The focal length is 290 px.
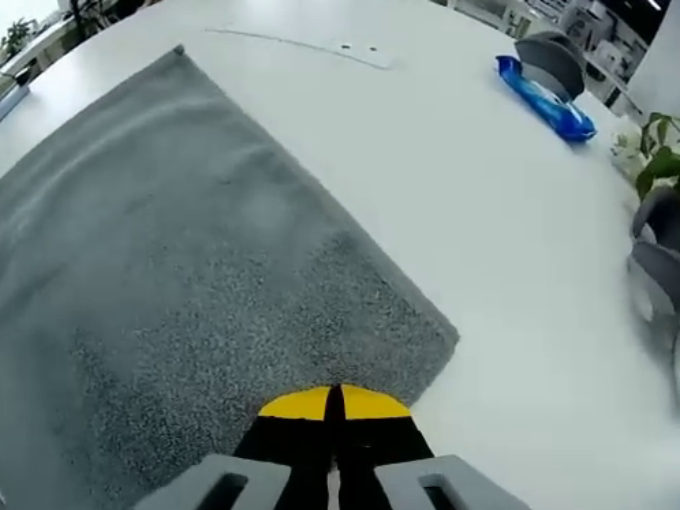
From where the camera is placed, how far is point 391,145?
198 millimetres

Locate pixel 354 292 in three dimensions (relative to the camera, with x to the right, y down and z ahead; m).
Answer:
(0.007, 0.018, 0.135)

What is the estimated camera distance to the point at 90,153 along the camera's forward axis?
158 millimetres

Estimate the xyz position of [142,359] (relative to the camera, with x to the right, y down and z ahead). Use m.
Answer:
(-0.093, 0.049, 0.107)

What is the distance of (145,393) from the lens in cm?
10.0

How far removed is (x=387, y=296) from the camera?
0.443ft

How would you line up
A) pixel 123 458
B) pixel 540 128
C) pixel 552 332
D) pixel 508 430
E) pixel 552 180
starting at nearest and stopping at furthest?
pixel 123 458 → pixel 508 430 → pixel 552 332 → pixel 552 180 → pixel 540 128

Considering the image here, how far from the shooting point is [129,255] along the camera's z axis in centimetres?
12.9

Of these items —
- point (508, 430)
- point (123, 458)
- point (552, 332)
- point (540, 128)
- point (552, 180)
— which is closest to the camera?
point (123, 458)

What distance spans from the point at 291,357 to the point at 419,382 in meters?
0.059

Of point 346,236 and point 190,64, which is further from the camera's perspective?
point 190,64

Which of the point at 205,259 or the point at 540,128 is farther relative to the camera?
the point at 540,128

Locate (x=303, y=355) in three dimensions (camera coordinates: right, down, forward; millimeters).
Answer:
(-15, 44, 120)

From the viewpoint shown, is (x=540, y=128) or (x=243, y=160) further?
(x=540, y=128)

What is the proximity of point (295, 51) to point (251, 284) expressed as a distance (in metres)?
0.273

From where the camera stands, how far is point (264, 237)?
0.143 metres

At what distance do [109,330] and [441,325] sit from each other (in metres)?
0.168

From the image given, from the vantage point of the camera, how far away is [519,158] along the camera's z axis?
0.222 m

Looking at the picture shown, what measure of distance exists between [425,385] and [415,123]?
7.69 inches

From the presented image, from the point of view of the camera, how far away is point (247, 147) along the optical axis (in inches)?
6.72

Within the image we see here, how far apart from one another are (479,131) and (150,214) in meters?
0.271

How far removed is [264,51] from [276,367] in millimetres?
316

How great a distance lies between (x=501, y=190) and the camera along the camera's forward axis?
0.642 feet
